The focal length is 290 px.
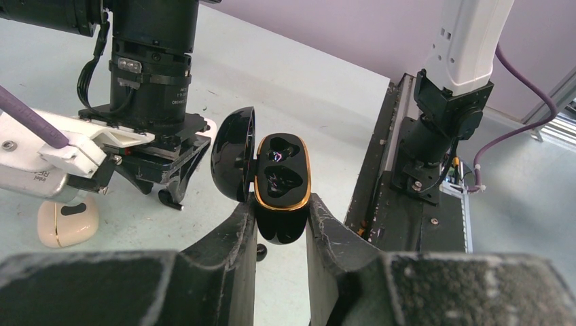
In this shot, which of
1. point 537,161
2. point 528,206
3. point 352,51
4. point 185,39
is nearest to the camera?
point 185,39

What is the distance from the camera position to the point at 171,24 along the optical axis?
19.8 centimetres

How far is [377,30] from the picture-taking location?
0.662 metres

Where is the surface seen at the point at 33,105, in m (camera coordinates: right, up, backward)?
(-0.330, 0.075, -0.372)

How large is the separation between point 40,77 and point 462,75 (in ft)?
1.841

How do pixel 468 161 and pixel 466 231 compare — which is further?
pixel 468 161

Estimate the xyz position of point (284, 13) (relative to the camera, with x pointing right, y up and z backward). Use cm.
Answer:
(-1.4, 36.9, -71.2)

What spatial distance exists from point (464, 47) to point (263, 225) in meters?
0.318

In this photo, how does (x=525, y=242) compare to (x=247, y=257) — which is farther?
(x=525, y=242)

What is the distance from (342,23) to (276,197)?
26.43 inches

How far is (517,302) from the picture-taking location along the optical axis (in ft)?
0.102

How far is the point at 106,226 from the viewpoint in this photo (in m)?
0.284

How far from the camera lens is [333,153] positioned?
44.0cm

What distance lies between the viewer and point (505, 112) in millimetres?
665

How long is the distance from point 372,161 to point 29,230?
16.52 inches

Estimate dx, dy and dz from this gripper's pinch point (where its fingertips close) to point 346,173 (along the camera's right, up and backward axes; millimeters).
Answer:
(82, 4, -265)

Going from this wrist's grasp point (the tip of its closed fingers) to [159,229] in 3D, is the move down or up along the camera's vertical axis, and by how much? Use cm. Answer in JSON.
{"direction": "down", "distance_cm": 4.9}

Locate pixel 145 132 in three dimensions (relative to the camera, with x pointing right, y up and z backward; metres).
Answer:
(-0.103, 0.022, -0.206)

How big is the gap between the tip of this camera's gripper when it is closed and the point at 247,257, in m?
0.063

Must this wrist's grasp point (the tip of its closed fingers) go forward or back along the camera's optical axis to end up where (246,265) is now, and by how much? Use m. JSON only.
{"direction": "back", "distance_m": 0.065}

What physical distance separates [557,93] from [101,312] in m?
0.824

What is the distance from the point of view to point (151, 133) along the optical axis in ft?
0.693

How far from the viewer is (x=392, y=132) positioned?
1.671 feet

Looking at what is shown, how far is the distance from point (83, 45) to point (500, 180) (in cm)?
74.0

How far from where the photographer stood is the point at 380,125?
0.532m

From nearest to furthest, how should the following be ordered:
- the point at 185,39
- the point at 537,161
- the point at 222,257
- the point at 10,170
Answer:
1. the point at 222,257
2. the point at 10,170
3. the point at 185,39
4. the point at 537,161
